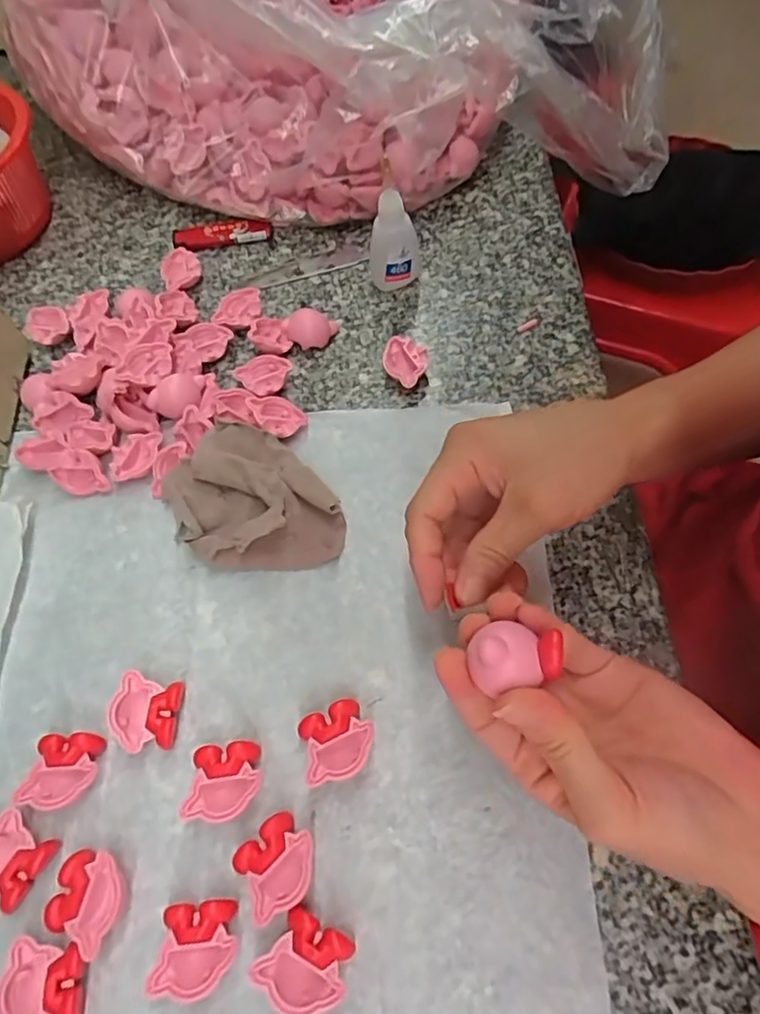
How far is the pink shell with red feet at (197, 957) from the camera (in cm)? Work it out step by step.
Edges: (189, 902), (189, 1003)
Physical size ≈ 4.3 cm
Size in pixels = 1003 − 902 = 101 px
Focal length ≈ 580 px
Distance from the camera = focal length × physical size ÷ size in pixels = 580 × 4.3 ÷ 101 = 24.7 cm
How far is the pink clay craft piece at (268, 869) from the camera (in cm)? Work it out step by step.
Edges: (272, 815), (271, 921)
Physical size ≈ 4.7 cm
Size in pixels = √((272 − 271)² + (921 − 815)²) = 106 px
Distance from the camera = focal length × physical size ÷ size in pixels = 580 × 4.7 ÷ 106 = 25.7 cm
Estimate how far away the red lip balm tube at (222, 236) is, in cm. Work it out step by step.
Edges: (172, 240), (271, 225)
Physical size ≈ 7.6 cm
Size in pixels = √((271 − 172)² + (240 − 225)²) = 100 px
Distance from the camera = focal length × physical size ÷ size in pixels = 580 × 7.6 ÷ 100 = 44.1 cm
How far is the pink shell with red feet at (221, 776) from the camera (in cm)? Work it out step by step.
Edges: (215, 744), (215, 823)
Physical size ≈ 3.8 cm
Size in pixels = 823 − 744 = 79 px
Distance from the camera = focal length × physical size ÷ size in pixels = 580 × 3.8 ÷ 79 = 27.9 cm
